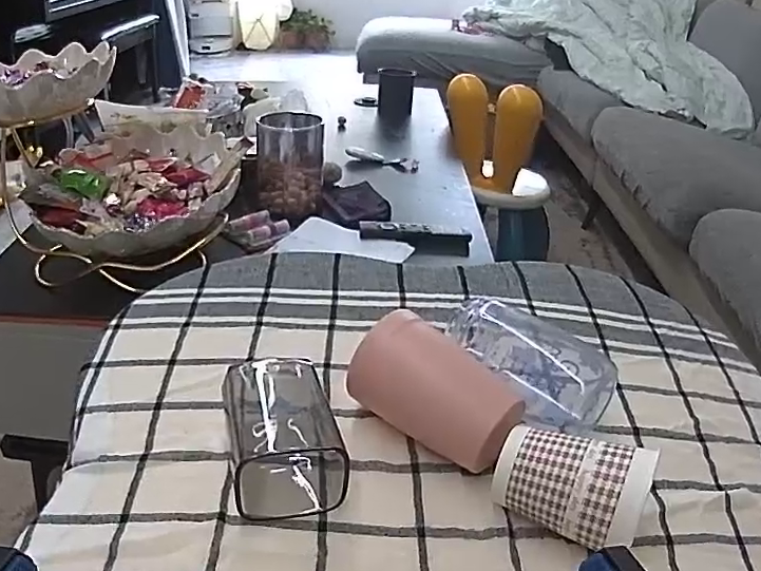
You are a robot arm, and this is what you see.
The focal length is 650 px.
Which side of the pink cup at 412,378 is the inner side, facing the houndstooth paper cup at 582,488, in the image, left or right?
Right
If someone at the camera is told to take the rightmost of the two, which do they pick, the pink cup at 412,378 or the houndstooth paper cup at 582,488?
The houndstooth paper cup
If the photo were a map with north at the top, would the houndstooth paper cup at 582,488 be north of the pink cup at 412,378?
No
